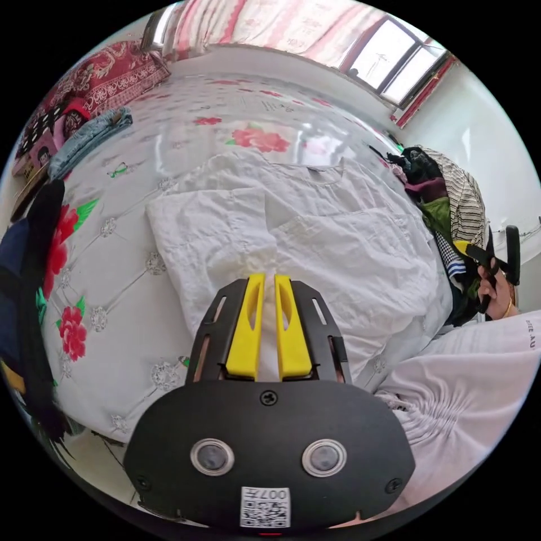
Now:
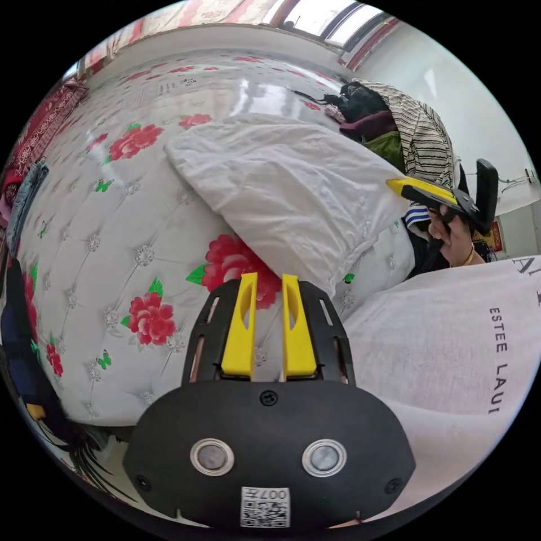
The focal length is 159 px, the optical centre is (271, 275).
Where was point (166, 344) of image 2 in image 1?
hidden
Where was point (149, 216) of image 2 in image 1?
[304, 214]
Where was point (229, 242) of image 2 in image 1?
hidden
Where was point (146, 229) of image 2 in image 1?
[303, 223]
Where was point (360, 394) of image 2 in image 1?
on the gripper
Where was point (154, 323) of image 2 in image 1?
hidden
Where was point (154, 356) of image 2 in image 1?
hidden
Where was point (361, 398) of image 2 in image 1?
on the gripper
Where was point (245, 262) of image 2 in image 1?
hidden
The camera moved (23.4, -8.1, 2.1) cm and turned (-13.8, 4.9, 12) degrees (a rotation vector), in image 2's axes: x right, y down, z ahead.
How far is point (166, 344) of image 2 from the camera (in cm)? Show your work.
Same point in image 1: hidden, so can't triangulate
Depth ≈ 21.3 cm
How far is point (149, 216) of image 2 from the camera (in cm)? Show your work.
Same point in image 1: (304, 214)
Lens distortion: too large to triangulate
Depth ≈ 23.2 cm
